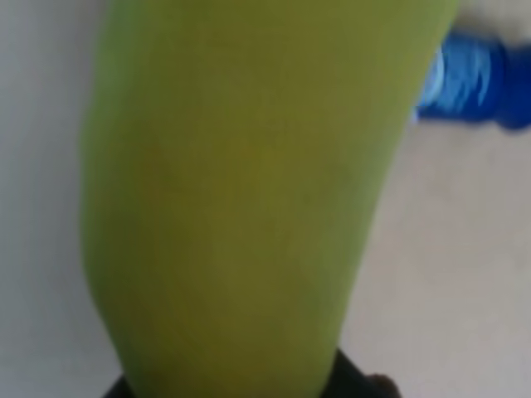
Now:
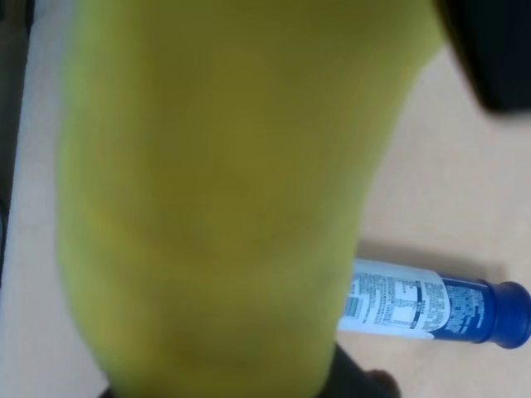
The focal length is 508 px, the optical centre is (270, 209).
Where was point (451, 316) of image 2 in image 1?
[445, 86]
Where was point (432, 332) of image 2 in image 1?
[419, 110]
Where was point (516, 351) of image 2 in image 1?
[522, 137]
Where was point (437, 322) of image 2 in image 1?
[425, 96]
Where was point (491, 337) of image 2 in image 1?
[494, 114]
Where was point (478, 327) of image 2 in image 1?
[479, 100]
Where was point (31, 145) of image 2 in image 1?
out of view
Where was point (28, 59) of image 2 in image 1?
out of view
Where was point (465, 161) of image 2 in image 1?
out of view
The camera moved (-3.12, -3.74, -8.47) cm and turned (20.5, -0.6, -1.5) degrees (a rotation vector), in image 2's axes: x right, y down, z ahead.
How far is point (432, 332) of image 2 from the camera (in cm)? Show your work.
In image 1: (419, 110)
Lens distortion: small
Corrected for the turn = (419, 110) rotated by (-20.5, 0.6, 1.5) degrees = (424, 298)
Shift in y = 298 − 332 = -34 px
Pixels from centre = 298 − 209 = 89 px
Depth = (focal length × move down − pixels from centre × move ahead) / shift = (508 × (-3.74) − 89 × (-8.47)) / (-34) = (-1899.92 − (-753.83)) / (-34) = -1146.09 / (-34) = 33.7 cm
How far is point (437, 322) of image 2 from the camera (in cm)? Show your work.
In image 1: (425, 96)
Lens distortion: small
Corrected for the turn = (425, 96) rotated by (-20.5, 0.6, 1.5) degrees = (429, 284)
Shift in y = 284 − 322 = -38 px
Pixels from centre = 284 − 209 = 75 px
Depth = (focal length × move down − pixels from centre × move ahead) / shift = (508 × (-3.74) − 75 × (-8.47)) / (-38) = (-1899.92 − (-635.25)) / (-38) = -1264.67 / (-38) = 33.3 cm
